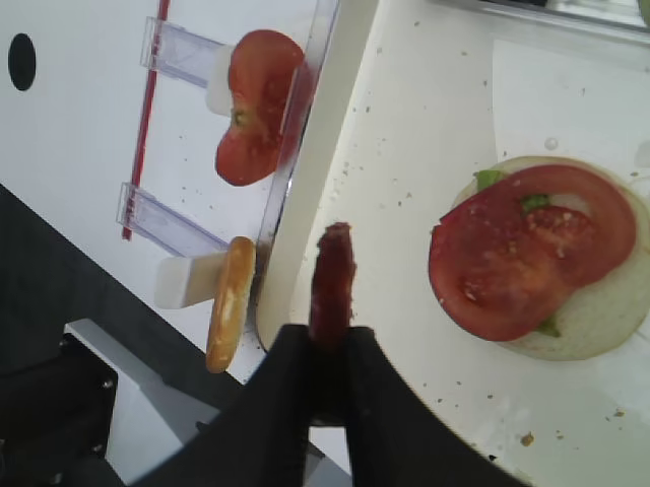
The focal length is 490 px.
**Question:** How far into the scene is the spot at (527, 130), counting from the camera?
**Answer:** 24.0 centimeters

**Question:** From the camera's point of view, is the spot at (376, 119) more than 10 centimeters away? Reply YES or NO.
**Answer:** YES

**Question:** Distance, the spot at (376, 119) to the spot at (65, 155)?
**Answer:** 34.7 centimeters

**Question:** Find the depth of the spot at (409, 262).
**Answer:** 28.4 centimeters

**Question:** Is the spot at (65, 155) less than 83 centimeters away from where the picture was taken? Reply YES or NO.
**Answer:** YES

